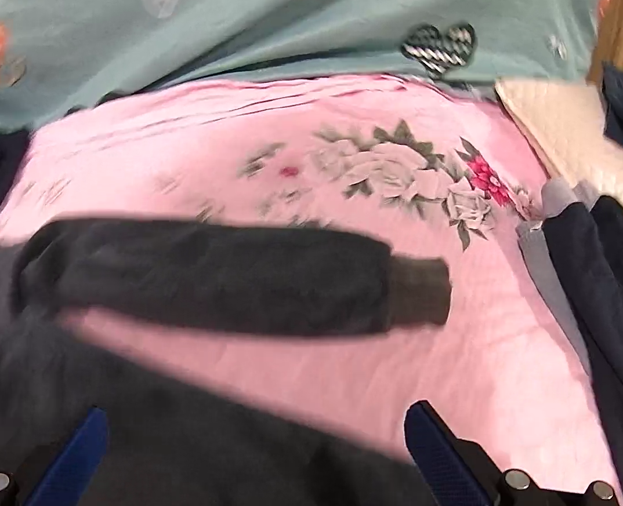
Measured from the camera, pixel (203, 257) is 11.0 inches away.
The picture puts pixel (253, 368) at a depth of 10.0 inches.
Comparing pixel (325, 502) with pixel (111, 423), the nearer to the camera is pixel (325, 502).
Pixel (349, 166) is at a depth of 15.7 inches.
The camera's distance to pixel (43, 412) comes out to 7.9 inches.
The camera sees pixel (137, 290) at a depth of 10.4 inches.
